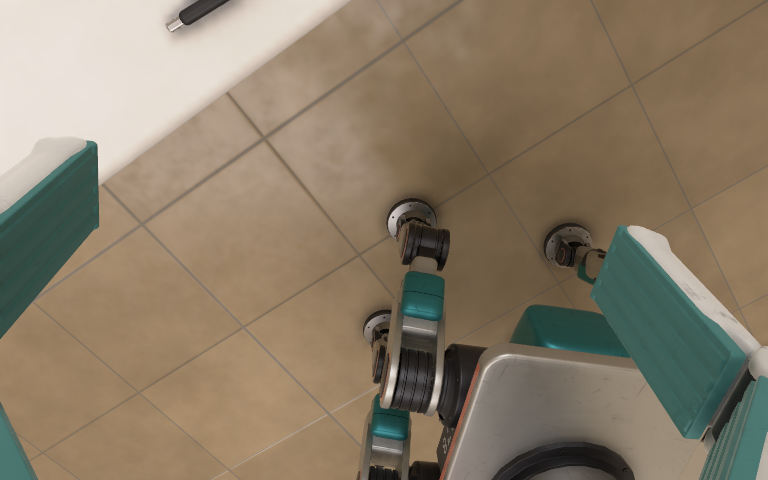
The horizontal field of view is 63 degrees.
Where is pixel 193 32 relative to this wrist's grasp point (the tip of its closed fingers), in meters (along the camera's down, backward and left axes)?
(-0.107, -0.163, 0.096)

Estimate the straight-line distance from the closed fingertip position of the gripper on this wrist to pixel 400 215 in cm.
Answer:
101.2

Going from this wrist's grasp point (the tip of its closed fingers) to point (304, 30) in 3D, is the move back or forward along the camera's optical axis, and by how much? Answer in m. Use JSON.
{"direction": "forward", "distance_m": 0.169}

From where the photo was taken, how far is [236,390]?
1407mm

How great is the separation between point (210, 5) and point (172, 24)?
2.3 centimetres

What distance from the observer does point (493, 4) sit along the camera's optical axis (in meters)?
1.052

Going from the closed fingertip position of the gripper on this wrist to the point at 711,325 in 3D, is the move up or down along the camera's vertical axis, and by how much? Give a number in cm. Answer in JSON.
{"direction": "down", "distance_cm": 2.2}

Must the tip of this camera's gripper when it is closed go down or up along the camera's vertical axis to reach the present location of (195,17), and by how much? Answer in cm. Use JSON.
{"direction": "up", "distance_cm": 11.1}

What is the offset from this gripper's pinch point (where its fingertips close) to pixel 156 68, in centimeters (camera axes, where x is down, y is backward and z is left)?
(-9.0, -17.0, 11.9)

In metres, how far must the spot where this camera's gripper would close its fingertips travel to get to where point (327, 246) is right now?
1.082

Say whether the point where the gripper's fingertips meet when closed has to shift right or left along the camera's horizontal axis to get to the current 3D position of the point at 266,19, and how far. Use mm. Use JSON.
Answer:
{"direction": "left", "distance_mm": 57}

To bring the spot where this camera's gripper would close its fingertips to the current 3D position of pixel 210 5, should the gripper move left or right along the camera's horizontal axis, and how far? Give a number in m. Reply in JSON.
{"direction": "left", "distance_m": 0.084}

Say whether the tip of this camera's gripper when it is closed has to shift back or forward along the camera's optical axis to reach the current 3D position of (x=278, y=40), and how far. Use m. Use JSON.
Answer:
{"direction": "forward", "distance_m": 0.168}

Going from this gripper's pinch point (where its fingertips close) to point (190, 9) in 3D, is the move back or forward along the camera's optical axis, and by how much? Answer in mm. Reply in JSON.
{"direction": "forward", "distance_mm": 150}

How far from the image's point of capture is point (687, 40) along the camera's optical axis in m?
1.099

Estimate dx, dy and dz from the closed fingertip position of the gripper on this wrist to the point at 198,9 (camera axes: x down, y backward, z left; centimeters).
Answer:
(-11.5, -15.0, 9.0)

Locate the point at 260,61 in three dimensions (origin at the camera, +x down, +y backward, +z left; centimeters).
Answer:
(-9.9, -34.7, 6.8)

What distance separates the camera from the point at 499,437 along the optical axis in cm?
75.4
